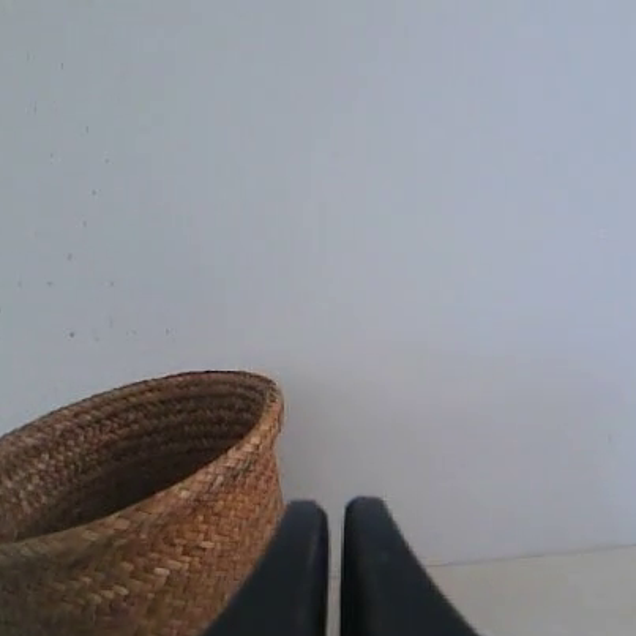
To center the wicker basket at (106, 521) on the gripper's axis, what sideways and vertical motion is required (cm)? left: 12.6; down: 17.5
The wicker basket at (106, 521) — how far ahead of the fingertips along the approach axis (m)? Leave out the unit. 0.278
